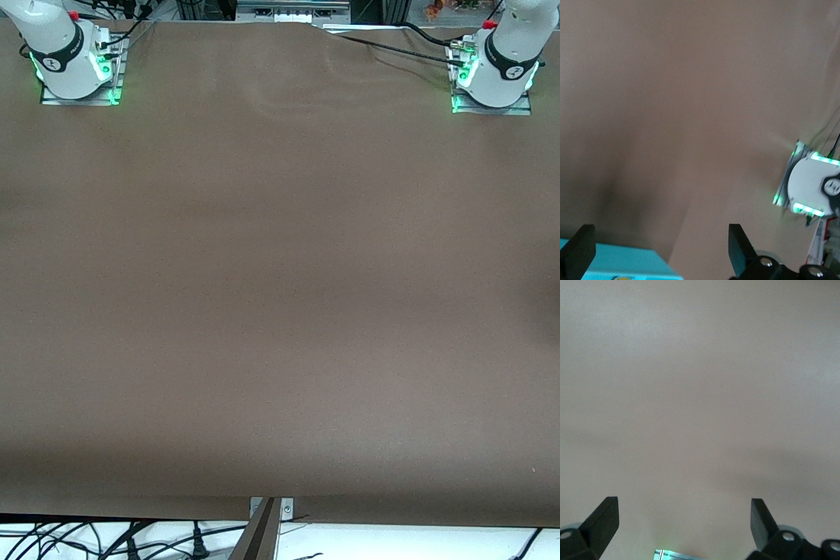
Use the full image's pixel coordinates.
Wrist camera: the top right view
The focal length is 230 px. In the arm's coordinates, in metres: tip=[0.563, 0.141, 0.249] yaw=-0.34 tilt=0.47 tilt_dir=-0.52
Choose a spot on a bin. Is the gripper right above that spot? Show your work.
Bin: pixel (622, 259)
Spot straight below the gripper: (604, 157)
Gap right in the picture ≈ 0.007 m
Gap up in the picture ≈ -0.160 m
Picture right, in the arm's axes = (cos(yaw), sin(yaw)) = (cos(-0.34), sin(-0.34)) = (0.943, -0.333)
Picture up, in the arm's axes = (-sin(yaw), cos(yaw)) = (0.333, 0.943)
Move = gap right × picture right + gap up × picture up = 0.007 × (0.943, -0.333) + (-0.160) × (0.333, 0.943) = (-0.047, -0.153) m
New position = tip + move = (0.563, 0.141) + (-0.047, -0.153) = (0.516, -0.012) m
Length of the move = √((-0.047)² + (-0.153)²) = 0.160 m
Lined up (within 0.02 m)? 0.160 ≥ 0.02, so no
